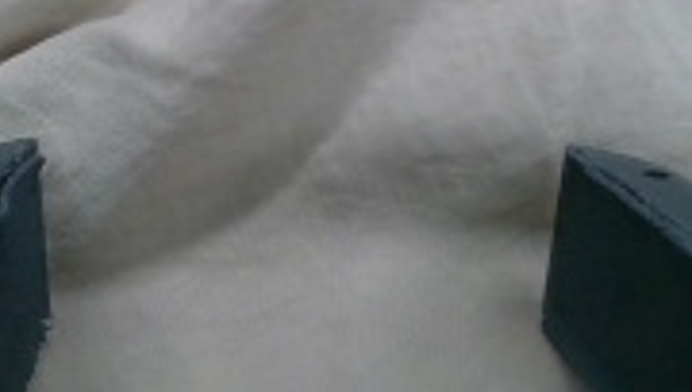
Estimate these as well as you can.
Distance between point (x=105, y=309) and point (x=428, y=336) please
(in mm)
about 37 mm
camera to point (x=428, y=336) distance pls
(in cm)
about 9.9 cm
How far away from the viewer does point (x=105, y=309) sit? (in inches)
about 3.8 in
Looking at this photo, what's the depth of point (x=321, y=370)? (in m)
about 0.095 m
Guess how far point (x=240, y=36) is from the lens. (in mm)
about 107 mm
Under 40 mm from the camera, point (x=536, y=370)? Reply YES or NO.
NO
